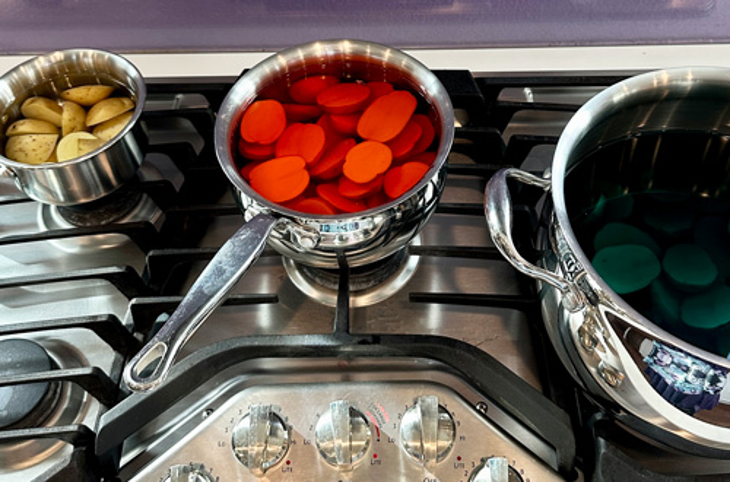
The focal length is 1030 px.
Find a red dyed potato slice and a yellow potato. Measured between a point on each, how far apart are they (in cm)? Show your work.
Red dyed potato slice: pixel (281, 178), depth ≈ 85.5 cm
Yellow potato: pixel (86, 94), depth ≈ 95.9 cm
Offset across the image ≈ 20.8 cm
Depth offset = 95.9 − 85.5 = 10.4 cm
Straight-line distance = √(offset across the image² + depth offset²) = √(20.8² + 10.4²) = 23.3 cm
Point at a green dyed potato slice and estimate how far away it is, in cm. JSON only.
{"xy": [627, 268], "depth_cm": 82.7}
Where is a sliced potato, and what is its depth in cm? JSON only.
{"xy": [31, 148], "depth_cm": 91.7}
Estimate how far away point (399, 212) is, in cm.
80.6
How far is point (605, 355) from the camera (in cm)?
76.4
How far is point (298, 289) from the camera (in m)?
0.91
